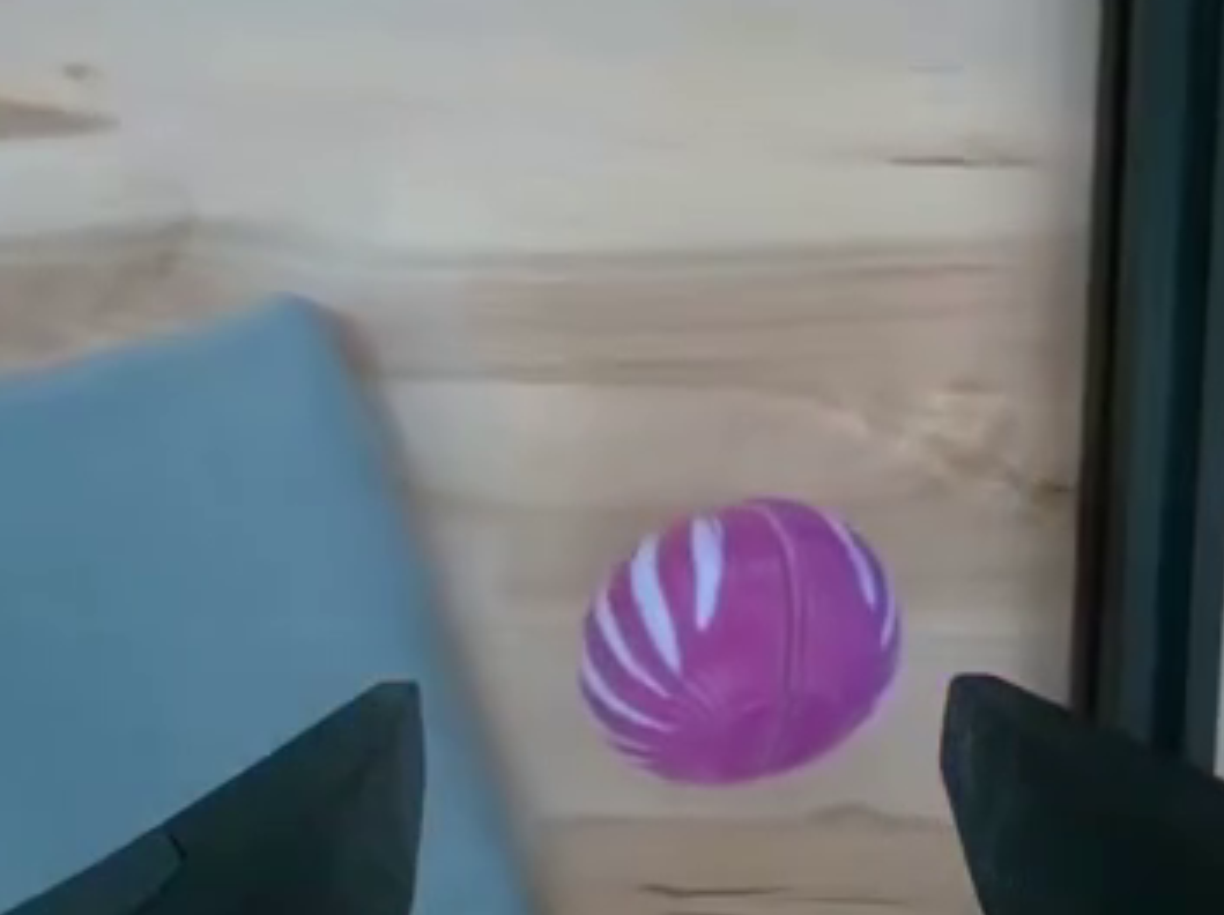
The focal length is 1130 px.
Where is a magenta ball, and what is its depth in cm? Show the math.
Location: (740, 625)
Endpoints: (580, 683), (893, 605)
Span in pixels = √((893 - 580)² + (683 - 605)²) = 323 px
Actual span ≈ 5.3 cm
Depth = focal length · actual span / span in pixels = 1130 · 5.3 / 323 = 18.5 cm
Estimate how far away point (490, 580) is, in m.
0.224
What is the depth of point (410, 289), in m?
0.220
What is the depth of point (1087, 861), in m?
0.081
